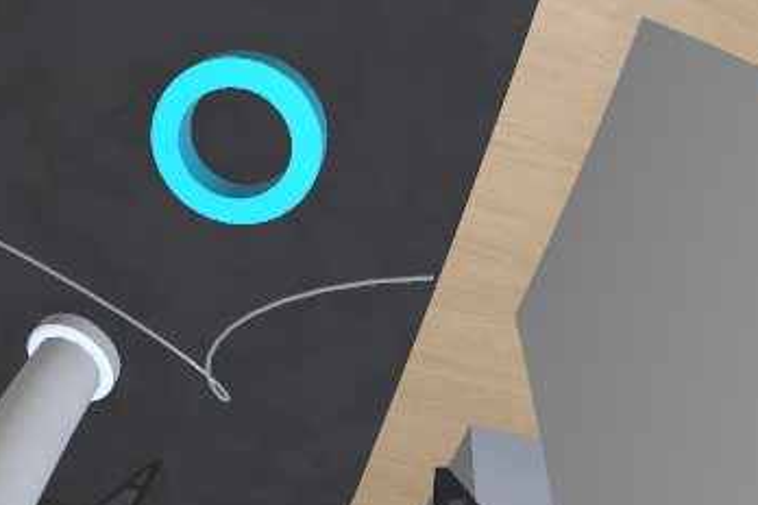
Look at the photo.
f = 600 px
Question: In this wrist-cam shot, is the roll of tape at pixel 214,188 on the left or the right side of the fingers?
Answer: Left, judging by the image.

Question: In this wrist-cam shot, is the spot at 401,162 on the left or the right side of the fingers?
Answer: Right, judging by the image.

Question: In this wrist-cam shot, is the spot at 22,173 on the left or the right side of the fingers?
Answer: Left, judging by the image.

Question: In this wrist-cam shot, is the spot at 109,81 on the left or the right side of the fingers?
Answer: Left, judging by the image.

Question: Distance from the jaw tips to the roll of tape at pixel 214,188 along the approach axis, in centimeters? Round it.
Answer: That'd be 28cm.

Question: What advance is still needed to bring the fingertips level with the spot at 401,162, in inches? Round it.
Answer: Something like 12in.

